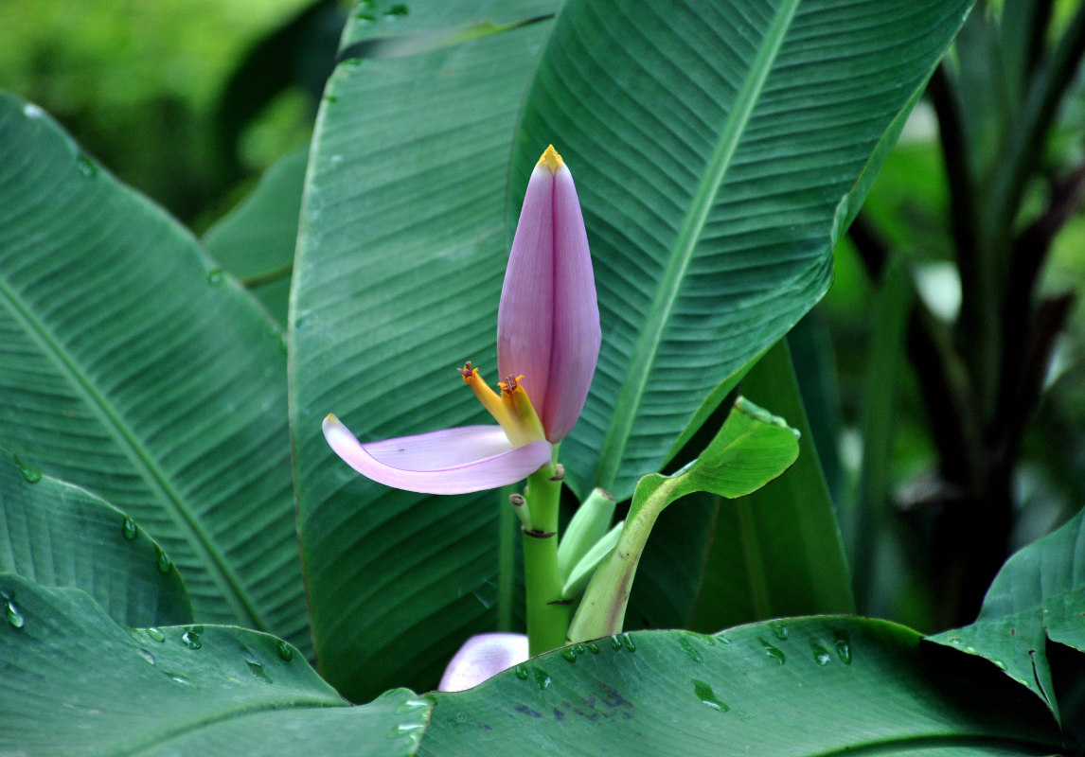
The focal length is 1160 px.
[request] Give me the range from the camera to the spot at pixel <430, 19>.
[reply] ~72.6 centimetres
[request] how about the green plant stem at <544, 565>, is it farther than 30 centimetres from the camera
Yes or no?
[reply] yes
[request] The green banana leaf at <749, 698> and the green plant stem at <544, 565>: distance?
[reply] ~11.0 centimetres
